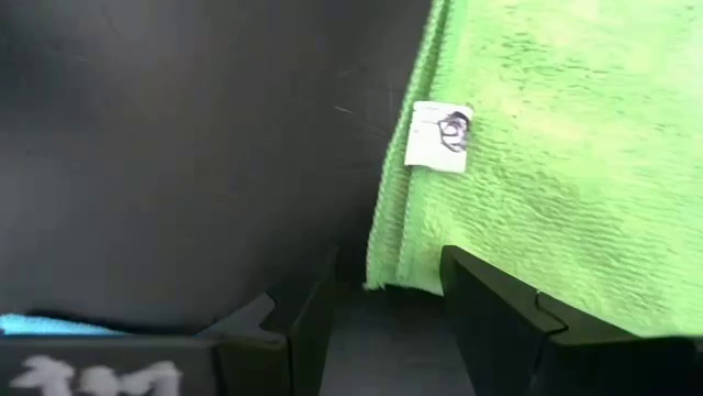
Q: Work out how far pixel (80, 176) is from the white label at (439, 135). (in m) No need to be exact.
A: Around 0.14 meters.
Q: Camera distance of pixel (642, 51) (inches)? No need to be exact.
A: 5 inches.
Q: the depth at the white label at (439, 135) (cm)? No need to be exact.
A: Depth: 12 centimeters.
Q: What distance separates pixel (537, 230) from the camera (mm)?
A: 119 millimeters.
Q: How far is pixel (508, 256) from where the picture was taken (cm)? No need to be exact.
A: The depth is 12 centimeters.
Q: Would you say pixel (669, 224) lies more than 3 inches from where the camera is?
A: yes
